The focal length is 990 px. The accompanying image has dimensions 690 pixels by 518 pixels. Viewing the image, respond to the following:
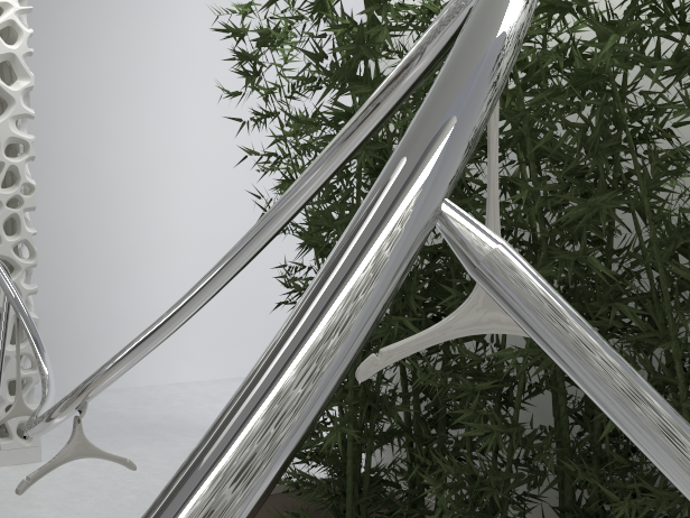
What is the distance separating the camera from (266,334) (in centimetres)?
950

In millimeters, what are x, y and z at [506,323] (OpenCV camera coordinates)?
(244, 98, 1534)

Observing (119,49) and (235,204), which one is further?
(235,204)

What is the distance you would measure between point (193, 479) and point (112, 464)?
5.75 meters

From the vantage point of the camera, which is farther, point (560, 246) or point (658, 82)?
point (560, 246)

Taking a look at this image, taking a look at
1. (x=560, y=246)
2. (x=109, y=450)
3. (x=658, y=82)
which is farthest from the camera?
(x=109, y=450)

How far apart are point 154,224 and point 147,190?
0.32m

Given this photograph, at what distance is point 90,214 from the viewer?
8.54m

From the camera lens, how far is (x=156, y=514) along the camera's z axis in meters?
0.63

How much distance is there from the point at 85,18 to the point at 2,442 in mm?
4040

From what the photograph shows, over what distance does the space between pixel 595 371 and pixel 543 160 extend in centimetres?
315

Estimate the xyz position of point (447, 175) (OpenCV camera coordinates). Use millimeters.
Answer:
(82, -68, 815)

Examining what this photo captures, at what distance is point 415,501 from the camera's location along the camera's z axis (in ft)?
14.7

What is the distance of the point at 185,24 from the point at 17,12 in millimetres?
3090

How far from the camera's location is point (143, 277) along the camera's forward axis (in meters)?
8.83

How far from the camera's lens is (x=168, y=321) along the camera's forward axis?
2.68 m

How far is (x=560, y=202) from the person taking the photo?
3.54 metres

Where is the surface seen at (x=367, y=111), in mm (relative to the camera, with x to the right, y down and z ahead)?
(45, -300, 2033)

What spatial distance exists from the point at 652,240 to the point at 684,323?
0.28 m

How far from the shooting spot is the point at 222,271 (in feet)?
8.32

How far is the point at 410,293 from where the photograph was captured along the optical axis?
399 cm

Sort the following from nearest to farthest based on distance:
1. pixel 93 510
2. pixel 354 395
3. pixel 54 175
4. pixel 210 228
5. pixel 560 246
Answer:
1. pixel 560 246
2. pixel 354 395
3. pixel 93 510
4. pixel 54 175
5. pixel 210 228
